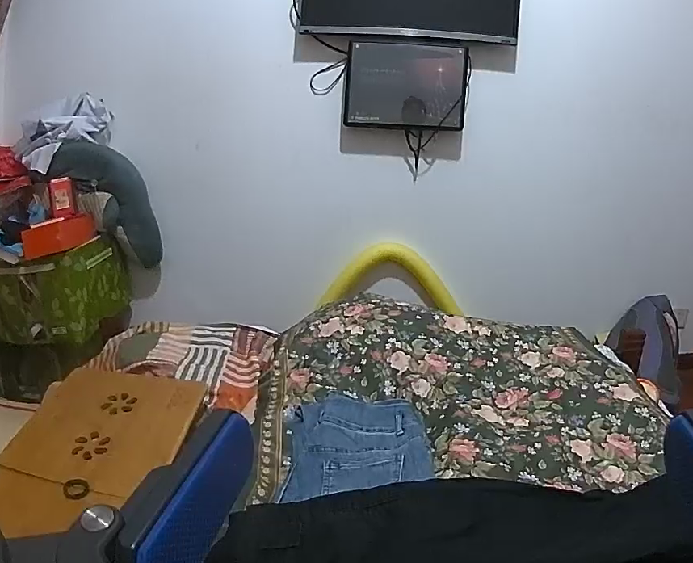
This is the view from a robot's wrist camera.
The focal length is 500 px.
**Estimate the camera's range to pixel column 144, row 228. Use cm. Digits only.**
169.7

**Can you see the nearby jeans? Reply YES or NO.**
YES

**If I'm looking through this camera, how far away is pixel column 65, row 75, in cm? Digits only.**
162.4

